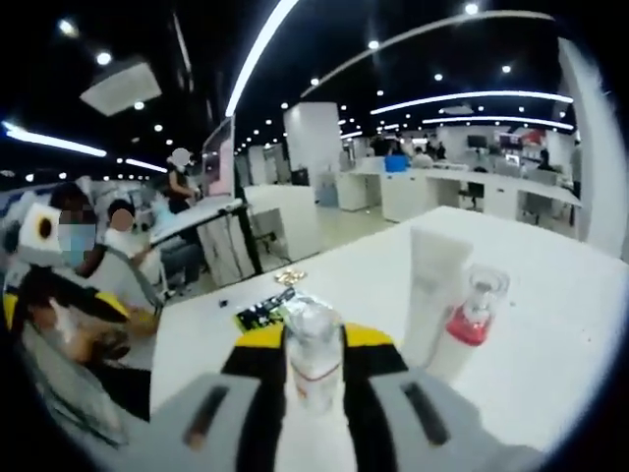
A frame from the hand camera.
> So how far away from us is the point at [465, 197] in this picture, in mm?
approx. 2539 mm
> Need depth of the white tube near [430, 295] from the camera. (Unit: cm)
approx. 14.8 cm
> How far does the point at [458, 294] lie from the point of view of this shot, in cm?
approx. 12.7 cm
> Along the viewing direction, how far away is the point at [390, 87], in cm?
approx. 345.3 cm
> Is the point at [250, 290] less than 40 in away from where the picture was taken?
yes
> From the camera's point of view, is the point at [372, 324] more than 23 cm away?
yes
